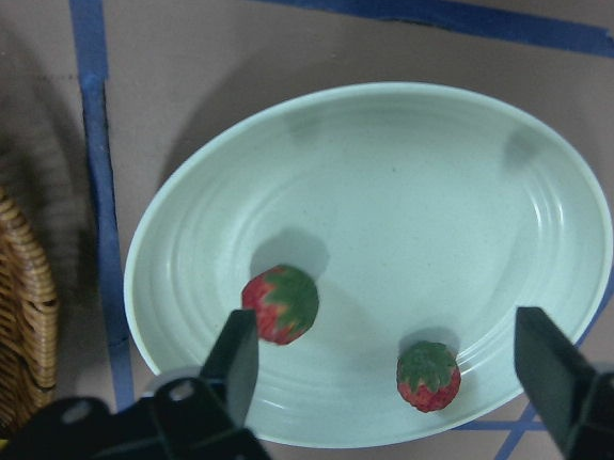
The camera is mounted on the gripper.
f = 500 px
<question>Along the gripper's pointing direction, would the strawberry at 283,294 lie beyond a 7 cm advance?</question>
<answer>No.</answer>
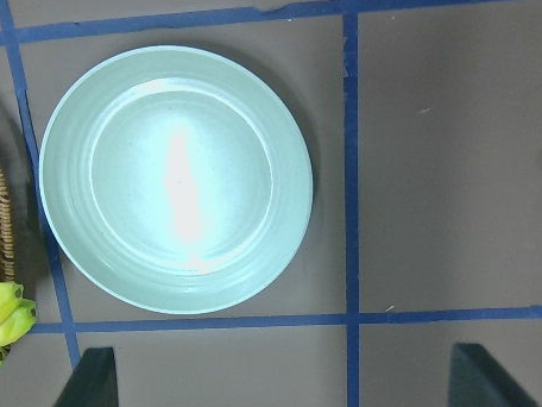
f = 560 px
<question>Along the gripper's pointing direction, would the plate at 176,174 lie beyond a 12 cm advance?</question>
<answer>Yes.</answer>
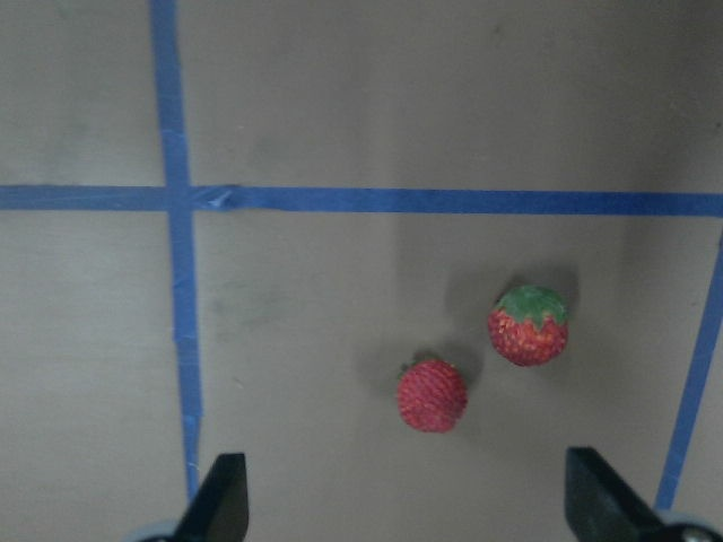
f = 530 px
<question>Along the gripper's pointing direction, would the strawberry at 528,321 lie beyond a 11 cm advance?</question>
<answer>No.</answer>
